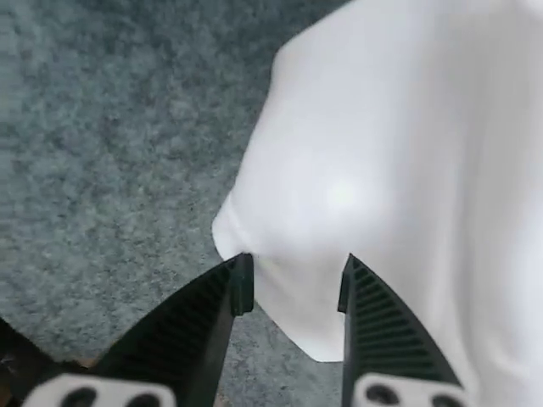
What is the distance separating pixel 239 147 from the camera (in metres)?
0.115

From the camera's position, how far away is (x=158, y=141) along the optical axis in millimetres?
111

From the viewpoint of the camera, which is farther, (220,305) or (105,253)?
(105,253)

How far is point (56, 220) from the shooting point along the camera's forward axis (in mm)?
116

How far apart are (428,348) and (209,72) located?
0.088 meters

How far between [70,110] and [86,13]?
25 mm

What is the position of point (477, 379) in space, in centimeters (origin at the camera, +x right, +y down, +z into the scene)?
(7.7, 6.9, 15.1)

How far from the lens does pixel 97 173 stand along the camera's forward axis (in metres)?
0.112

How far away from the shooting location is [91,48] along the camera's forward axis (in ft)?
0.316

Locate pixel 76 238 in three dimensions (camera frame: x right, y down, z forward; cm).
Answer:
(-6.4, 1.1, 12.1)

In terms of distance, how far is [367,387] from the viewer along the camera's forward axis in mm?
75

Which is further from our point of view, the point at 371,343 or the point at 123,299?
the point at 123,299

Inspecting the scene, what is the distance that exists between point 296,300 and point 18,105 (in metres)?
0.106

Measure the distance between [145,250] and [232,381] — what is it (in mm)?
80

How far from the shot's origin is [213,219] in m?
0.128

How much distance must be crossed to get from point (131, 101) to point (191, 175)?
0.089 feet

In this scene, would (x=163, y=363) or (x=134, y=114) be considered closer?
(x=163, y=363)

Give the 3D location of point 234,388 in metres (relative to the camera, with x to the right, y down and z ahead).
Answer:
(-0.021, 0.084, 0.175)

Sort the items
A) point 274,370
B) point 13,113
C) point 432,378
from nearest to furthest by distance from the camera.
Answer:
point 432,378
point 13,113
point 274,370

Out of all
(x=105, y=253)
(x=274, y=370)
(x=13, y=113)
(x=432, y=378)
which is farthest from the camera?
(x=274, y=370)

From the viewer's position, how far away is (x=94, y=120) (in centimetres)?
10.4

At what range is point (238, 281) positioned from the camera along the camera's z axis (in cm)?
11.5
